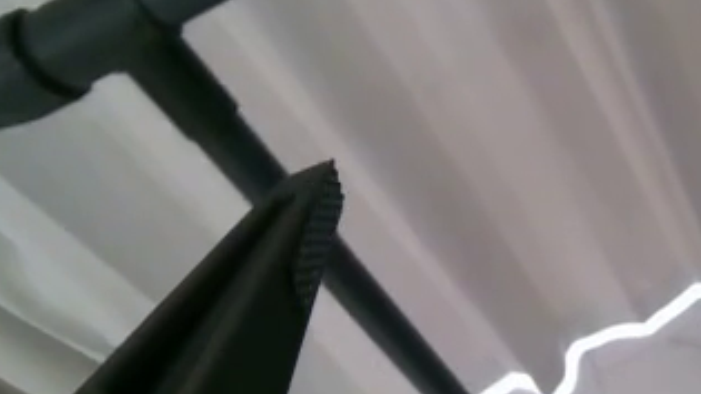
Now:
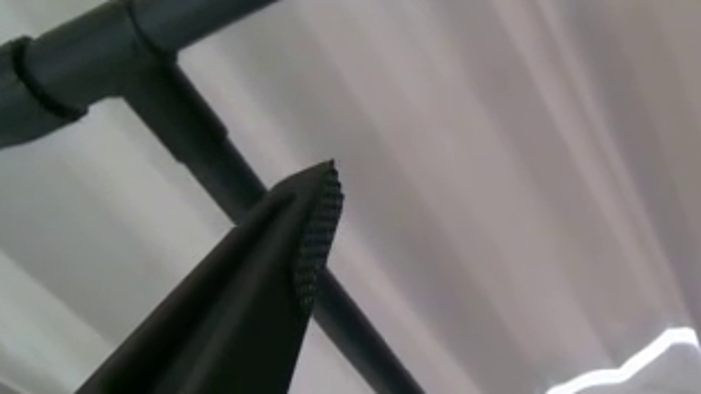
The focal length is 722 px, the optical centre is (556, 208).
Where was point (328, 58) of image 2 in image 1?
[351, 11]
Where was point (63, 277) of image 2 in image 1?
[96, 230]
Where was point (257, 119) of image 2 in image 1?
[280, 73]
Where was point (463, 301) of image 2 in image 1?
[490, 255]
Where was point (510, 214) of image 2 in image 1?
[536, 169]
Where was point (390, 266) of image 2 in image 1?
[416, 220]
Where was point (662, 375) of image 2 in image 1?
[687, 329]
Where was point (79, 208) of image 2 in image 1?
[108, 162]
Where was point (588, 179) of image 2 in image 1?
[616, 133]
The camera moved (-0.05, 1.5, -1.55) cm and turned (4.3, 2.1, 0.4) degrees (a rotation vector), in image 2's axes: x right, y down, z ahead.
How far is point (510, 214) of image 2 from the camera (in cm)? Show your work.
Match in image 1: (536, 169)
Lens distortion: small
Corrected for the turn = (536, 169) rotated by (-4.3, -2.1, -0.4) degrees = (509, 223)
Shift in y = 223 - 214 = 9 px, too small to triangulate
Depth ≈ 128.0 cm
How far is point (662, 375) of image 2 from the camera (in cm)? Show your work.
Match in image 1: (687, 329)
Lens distortion: small
Corrected for the turn = (687, 329) rotated by (-4.3, -2.1, -0.4) degrees = (663, 384)
Shift in y = 384 - 375 = 9 px, too small to triangulate
Depth ≈ 147.4 cm
